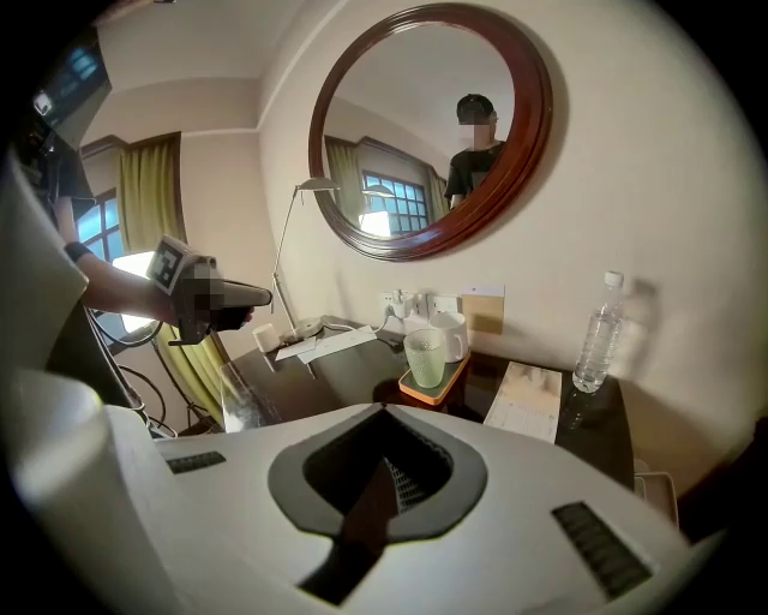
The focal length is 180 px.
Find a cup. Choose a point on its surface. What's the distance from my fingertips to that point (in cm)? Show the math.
Where the fingertips would meet: pixel (376, 397), depth ≈ 10.7 cm
Cup: pixel (423, 356), depth ≈ 30.7 cm
Forward = object depth - fingertip depth = 30.7 - 10.7 = 20.0 cm
Right of the fingertips ≈ 6.8 cm
Down from the fingertips ≈ 2.4 cm
Distance = √(forward² + right² + down²) = √(20.0² + 6.8² + 2.4²) = 21.3 cm
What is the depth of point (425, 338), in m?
0.361
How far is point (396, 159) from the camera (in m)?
0.389
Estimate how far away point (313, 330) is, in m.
0.719
